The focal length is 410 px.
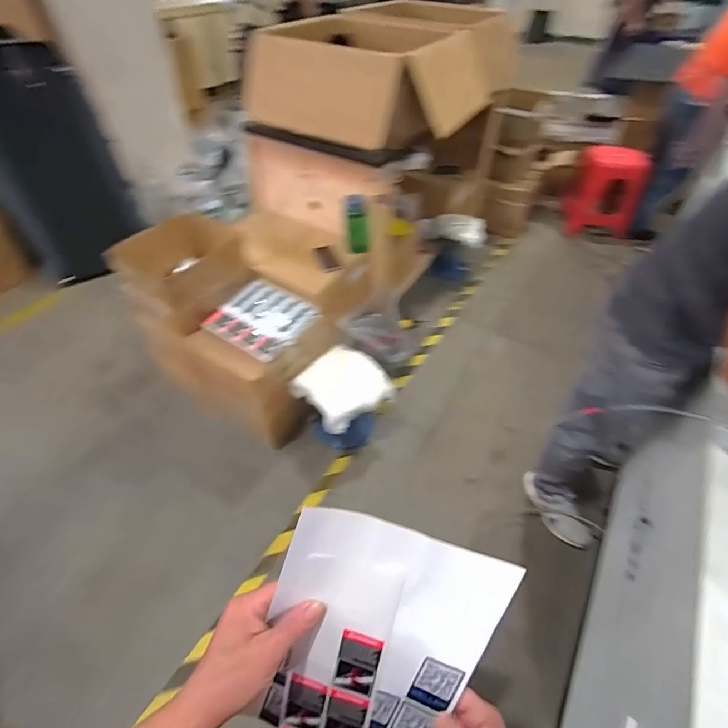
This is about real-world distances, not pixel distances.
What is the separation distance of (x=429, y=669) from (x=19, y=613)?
1857mm

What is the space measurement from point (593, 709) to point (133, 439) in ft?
5.559

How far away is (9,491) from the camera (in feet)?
5.037

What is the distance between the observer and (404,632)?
0.343 m

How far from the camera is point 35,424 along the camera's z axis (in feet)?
5.106

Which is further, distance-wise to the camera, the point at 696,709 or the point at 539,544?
the point at 539,544

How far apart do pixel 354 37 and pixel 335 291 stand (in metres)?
1.402

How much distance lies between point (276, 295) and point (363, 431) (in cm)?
62.0

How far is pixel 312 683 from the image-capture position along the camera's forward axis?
377 mm

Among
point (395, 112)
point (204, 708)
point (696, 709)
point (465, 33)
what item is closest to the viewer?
point (204, 708)

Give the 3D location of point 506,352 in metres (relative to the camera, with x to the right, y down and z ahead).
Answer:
(0.753, -0.070, 2.152)

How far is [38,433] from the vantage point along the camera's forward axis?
61.64 inches

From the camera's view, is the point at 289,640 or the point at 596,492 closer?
the point at 289,640

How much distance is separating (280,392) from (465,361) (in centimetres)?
104.3

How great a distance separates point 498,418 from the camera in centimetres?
171.8

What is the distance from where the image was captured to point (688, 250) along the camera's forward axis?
0.709m

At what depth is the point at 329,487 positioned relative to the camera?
1.496 metres

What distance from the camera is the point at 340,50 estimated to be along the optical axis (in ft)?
5.493

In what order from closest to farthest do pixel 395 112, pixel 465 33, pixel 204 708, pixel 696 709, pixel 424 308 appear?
1. pixel 204 708
2. pixel 696 709
3. pixel 395 112
4. pixel 465 33
5. pixel 424 308

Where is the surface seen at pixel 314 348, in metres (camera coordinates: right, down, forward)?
(-0.195, -0.068, 1.626)

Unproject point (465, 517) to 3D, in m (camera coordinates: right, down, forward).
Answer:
(0.413, 0.616, 1.690)

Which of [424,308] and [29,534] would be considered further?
[424,308]
